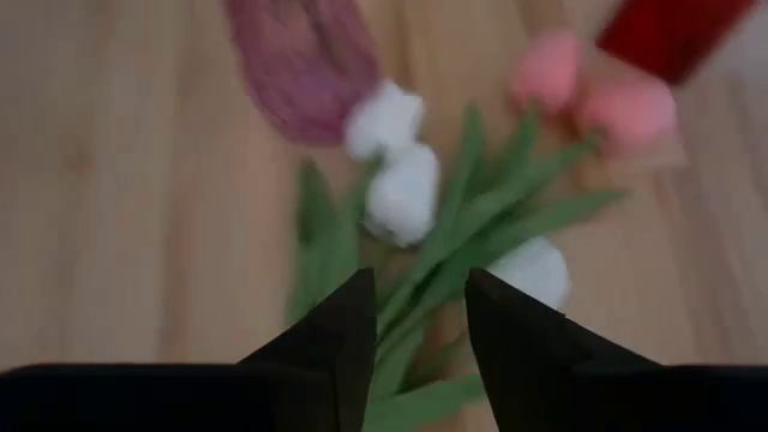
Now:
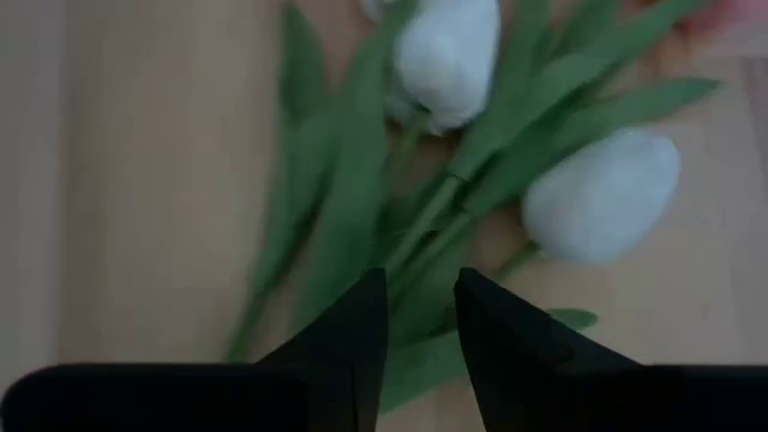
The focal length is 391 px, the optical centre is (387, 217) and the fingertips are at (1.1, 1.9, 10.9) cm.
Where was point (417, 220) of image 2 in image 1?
[386, 308]
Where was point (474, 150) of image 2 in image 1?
[424, 261]
